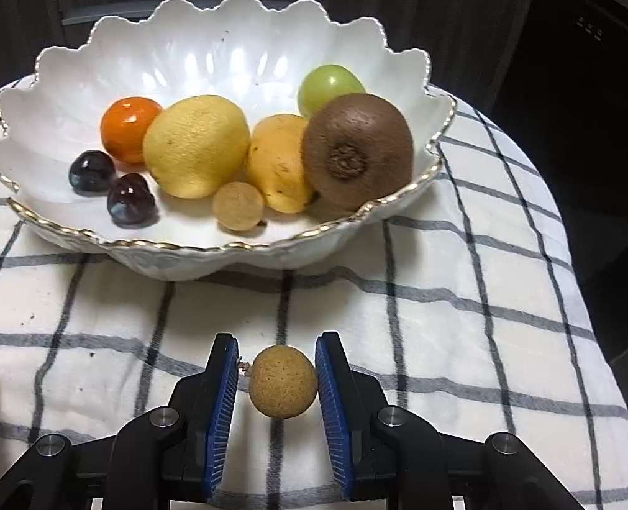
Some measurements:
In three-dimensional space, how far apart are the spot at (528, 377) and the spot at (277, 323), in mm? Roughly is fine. 138 mm
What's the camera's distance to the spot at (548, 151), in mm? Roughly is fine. 562 mm
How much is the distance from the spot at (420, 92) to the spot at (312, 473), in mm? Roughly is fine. 221 mm
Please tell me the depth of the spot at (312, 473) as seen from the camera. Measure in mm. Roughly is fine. 140 mm
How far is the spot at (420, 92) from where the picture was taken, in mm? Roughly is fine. 223 mm
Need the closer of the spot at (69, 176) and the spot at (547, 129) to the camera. the spot at (69, 176)
